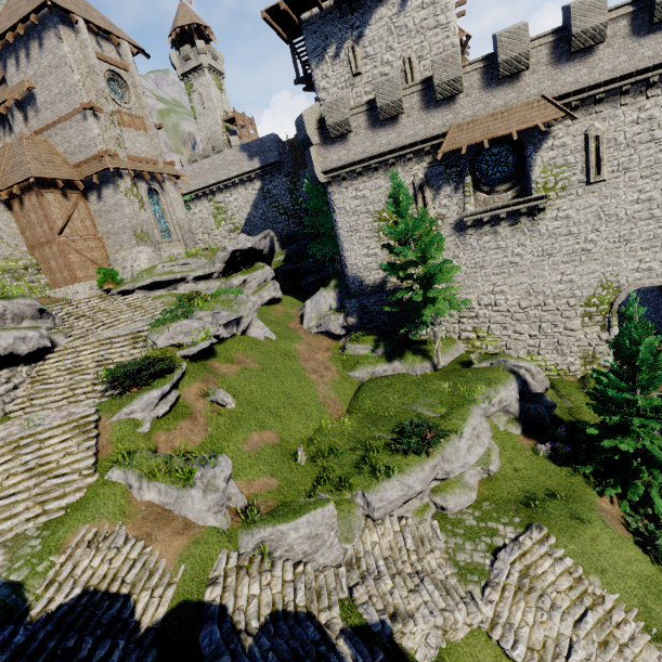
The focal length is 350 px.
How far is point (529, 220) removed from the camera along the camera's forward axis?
763 inches

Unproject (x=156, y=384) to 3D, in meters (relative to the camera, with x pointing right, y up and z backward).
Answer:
(-6.79, -2.07, -13.36)

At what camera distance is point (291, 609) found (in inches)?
364

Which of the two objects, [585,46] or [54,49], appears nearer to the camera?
[585,46]

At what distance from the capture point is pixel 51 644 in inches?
283

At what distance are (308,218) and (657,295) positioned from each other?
24.2m

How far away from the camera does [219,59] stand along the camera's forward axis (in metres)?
59.8

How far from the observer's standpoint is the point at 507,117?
1761 centimetres

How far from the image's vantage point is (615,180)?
17732 millimetres

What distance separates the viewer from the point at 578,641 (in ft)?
33.8

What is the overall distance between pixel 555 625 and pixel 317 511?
7.77 m

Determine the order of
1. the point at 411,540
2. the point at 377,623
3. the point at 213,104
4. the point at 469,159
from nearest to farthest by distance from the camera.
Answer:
the point at 377,623 < the point at 411,540 < the point at 469,159 < the point at 213,104

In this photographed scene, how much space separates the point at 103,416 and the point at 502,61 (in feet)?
77.0

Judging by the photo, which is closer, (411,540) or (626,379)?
(411,540)

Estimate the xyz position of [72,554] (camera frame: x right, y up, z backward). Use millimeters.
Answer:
(-6723, -5787, -8888)

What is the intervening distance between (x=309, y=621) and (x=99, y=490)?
704 centimetres

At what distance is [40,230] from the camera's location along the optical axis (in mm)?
21739

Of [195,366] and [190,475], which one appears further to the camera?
[195,366]

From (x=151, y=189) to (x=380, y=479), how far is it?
84.1ft

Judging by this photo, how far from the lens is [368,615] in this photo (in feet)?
31.3

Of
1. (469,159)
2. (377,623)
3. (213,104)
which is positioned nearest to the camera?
(377,623)

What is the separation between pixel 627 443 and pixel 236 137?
60.8m

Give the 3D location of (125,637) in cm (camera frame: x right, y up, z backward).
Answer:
(-470, -699, -784)
